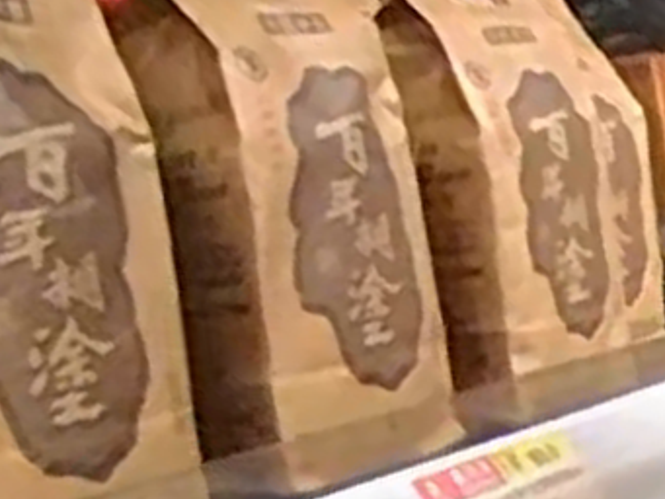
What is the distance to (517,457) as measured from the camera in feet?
1.223

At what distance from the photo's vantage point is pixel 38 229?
294 mm

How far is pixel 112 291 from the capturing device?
12.03 inches

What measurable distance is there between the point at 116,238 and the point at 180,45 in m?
0.090

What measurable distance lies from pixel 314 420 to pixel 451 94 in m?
0.136

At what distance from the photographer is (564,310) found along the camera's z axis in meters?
0.456

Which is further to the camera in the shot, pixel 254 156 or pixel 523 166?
pixel 523 166

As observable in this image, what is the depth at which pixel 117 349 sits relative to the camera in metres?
0.305

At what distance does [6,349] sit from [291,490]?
0.097 metres

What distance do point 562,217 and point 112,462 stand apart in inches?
7.86

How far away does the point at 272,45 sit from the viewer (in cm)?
37.9

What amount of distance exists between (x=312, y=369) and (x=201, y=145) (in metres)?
0.059

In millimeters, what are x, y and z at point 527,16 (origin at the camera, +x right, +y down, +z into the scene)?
(61, -72, 479)

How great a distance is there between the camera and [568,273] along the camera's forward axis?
459 millimetres

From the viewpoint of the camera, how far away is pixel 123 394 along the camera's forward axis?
0.306 metres

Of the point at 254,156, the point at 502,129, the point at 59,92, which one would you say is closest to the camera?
the point at 59,92

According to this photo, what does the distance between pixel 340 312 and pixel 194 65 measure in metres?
0.071

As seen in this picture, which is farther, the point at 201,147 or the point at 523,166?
the point at 523,166

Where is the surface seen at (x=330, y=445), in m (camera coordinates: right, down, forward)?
(0.000, 0.047, 0.371)

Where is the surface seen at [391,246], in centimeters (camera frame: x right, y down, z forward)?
(1.5, -0.1, 38.9)

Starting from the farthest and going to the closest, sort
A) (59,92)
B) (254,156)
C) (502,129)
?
1. (502,129)
2. (254,156)
3. (59,92)

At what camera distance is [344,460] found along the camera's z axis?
0.376 meters
